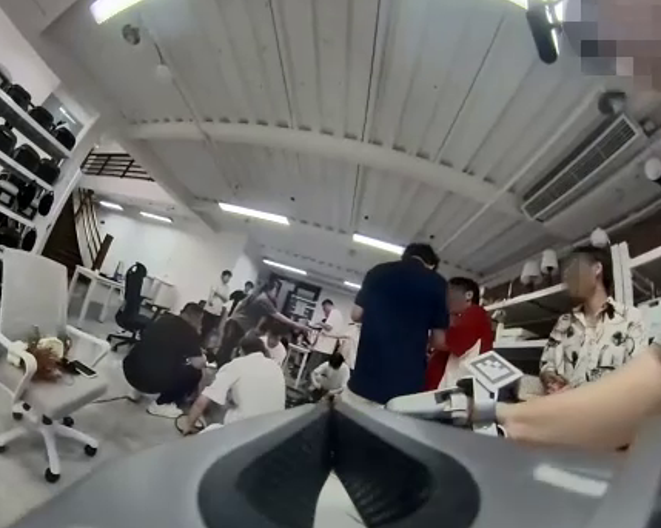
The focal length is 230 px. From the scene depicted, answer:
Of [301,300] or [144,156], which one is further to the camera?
[301,300]

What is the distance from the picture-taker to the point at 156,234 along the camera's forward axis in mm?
4586

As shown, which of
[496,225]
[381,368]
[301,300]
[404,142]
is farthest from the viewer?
[301,300]

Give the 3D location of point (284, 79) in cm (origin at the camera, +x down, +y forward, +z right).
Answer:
(-163.1, 177.2, -38.3)

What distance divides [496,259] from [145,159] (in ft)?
18.879

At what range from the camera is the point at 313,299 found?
4472 mm

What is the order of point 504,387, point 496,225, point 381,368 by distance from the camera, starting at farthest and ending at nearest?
point 496,225
point 381,368
point 504,387

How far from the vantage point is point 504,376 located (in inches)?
9.53

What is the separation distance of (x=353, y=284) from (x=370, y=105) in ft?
10.347

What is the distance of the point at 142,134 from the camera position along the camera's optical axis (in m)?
2.509

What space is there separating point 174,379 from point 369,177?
9.253ft

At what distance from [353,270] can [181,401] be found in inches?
152.04

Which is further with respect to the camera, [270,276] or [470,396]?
[270,276]

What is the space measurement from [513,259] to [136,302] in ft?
17.019

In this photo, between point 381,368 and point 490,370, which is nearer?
point 490,370

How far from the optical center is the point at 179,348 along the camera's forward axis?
5.005 feet

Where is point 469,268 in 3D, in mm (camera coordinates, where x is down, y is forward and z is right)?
(37, 3809, 2451)

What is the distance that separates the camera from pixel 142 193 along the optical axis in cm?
420.1

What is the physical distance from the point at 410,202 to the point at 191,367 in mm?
2965

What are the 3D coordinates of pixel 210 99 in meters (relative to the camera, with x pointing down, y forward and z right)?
(-1.795, 2.081, -1.243)

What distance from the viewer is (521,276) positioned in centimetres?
194.4

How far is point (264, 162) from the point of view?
293.8 centimetres

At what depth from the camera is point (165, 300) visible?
4.275 m
